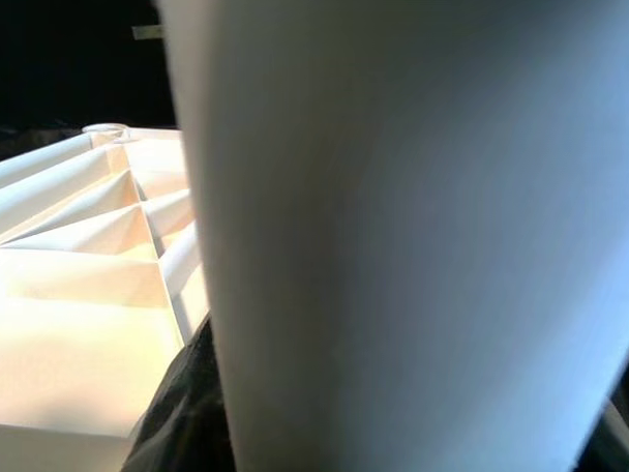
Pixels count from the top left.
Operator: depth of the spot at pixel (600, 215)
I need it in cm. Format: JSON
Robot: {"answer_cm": 4.6}
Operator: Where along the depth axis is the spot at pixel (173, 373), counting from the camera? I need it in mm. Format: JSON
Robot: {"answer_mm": 67}
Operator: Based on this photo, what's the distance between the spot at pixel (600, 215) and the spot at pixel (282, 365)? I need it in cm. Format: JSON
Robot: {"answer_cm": 4.3}
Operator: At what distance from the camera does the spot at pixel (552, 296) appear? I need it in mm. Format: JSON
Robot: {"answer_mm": 50}
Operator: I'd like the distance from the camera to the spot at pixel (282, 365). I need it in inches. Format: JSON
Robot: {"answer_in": 2.2}
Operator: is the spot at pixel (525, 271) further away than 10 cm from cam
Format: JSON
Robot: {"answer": false}
